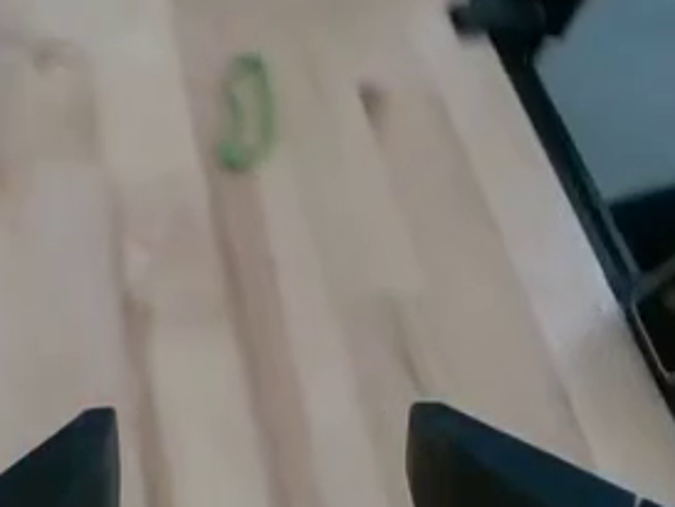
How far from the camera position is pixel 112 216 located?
36.2 cm

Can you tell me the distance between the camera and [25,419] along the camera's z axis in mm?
298

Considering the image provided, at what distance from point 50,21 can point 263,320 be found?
0.694ft

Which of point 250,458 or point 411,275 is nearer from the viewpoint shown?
point 250,458

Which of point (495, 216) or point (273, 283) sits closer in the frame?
point (273, 283)

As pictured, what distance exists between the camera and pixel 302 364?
1.131 feet

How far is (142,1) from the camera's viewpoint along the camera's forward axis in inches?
17.62

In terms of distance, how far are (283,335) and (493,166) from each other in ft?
0.514

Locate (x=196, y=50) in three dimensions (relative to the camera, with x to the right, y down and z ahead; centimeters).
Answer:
(-7.7, -11.1, 43.6)

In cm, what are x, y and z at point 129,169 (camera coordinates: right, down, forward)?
(-10.1, -4.1, 38.0)

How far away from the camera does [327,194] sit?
0.401 m

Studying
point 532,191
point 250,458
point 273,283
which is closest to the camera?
point 250,458

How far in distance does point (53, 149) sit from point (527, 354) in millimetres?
241

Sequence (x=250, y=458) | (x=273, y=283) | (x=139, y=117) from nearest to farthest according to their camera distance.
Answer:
(x=250, y=458) → (x=273, y=283) → (x=139, y=117)

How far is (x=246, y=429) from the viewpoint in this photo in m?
0.321

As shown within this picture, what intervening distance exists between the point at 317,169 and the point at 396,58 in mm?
100

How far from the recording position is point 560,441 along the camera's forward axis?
356 millimetres

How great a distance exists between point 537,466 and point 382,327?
27.7 cm

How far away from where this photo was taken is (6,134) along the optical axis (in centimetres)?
37.3

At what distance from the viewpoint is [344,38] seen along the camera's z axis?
0.468 metres

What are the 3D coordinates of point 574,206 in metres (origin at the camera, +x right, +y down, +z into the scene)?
(0.117, -0.023, 0.435)

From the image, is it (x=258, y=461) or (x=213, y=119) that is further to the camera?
(x=213, y=119)

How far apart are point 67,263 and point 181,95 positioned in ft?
0.390
